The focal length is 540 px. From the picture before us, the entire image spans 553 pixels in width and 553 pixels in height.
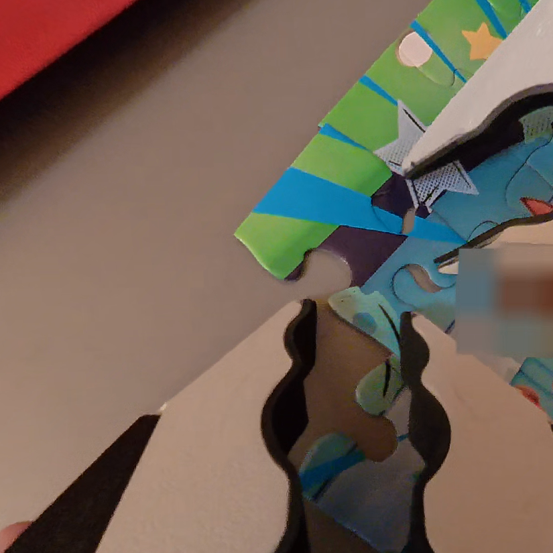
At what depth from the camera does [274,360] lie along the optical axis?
0.110 m

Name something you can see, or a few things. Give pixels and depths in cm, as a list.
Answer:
- grey table (73, 282): 15.0 cm
- empty notch (323, 275): 15.9 cm
- partly joined cartoon jigsaw puzzle (427, 74): 18.7 cm

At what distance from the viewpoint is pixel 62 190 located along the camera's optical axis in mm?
158

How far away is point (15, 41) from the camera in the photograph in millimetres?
137

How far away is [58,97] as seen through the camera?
166mm

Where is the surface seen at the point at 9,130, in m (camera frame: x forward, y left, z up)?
(0.161, 0.065, 0.033)

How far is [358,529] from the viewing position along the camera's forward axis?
0.135 metres

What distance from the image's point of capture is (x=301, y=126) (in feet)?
0.572

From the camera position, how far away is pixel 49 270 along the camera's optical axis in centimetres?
15.0

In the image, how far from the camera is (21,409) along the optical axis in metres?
0.138

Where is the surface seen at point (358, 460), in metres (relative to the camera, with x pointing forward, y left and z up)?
(0.141, -0.024, -0.053)
